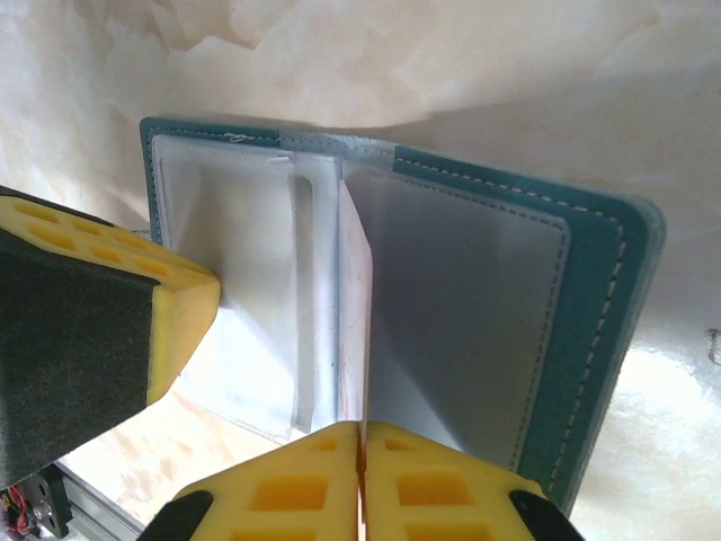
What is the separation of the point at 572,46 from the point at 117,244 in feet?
0.393

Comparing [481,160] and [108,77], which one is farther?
[108,77]

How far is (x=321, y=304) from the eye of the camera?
0.424 ft

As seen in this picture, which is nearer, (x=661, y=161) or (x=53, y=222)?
(x=661, y=161)

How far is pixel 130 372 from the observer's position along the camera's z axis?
11.0 cm

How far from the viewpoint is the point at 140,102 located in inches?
5.91

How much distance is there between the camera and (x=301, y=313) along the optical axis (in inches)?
5.25

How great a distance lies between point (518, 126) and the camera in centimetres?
9.6

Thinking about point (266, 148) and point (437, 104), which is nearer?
point (437, 104)

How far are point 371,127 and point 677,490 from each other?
0.115m

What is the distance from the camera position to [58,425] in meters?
0.102

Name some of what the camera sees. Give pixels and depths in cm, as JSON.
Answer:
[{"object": "card holder", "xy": [597, 293], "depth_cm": 9.4}]

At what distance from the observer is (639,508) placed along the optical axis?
0.364 feet

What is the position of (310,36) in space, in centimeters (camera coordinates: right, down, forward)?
(-1.3, -6.1, 11.2)

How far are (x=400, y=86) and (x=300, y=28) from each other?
0.104 feet

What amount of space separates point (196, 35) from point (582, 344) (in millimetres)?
134

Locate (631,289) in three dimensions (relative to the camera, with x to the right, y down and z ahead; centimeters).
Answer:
(5.7, 0.3, 9.2)

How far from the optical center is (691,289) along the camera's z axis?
0.090m
